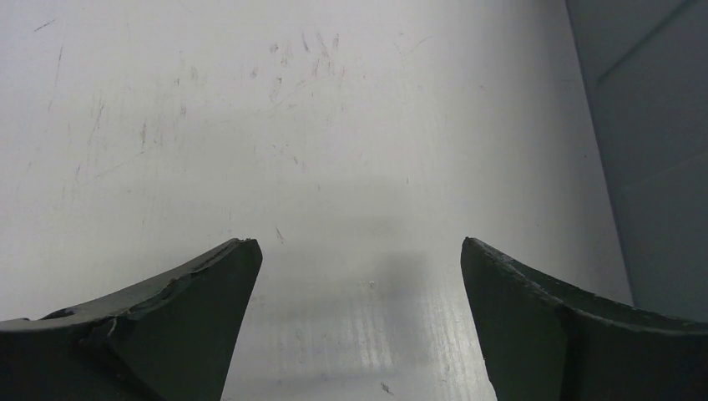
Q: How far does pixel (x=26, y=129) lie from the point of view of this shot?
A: 200 mm
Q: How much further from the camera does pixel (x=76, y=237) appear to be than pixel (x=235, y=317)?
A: 57 mm
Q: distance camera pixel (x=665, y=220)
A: 174 mm
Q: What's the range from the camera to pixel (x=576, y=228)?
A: 204 mm
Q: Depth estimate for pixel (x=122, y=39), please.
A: 220 mm
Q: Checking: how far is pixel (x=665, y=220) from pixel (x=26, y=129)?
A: 340 mm
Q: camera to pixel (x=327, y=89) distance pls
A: 221 mm
